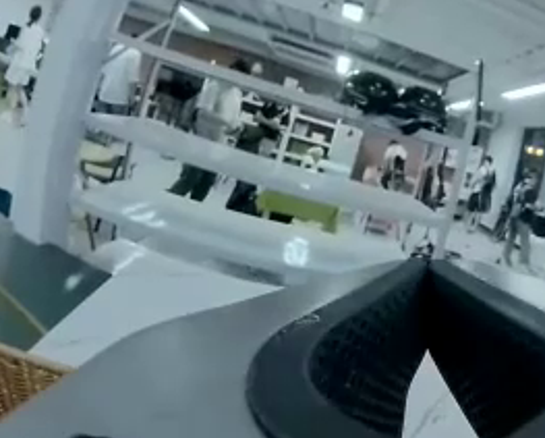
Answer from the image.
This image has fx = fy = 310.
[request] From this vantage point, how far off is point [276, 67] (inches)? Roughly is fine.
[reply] 202 inches
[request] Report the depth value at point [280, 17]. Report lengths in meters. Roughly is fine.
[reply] 1.65 meters
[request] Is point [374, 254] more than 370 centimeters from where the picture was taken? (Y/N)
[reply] N
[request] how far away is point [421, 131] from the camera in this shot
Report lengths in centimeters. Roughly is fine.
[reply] 134 centimeters
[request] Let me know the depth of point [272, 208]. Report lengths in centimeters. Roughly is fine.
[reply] 260 centimeters
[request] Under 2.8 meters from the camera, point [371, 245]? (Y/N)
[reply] Y
